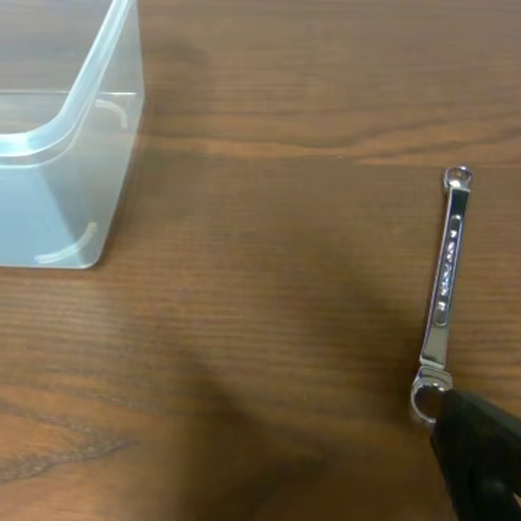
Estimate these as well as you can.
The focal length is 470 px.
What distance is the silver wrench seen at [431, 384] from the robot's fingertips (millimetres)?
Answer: 154
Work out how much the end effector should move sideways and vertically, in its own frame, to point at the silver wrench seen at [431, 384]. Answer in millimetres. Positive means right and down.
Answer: [100, 67]
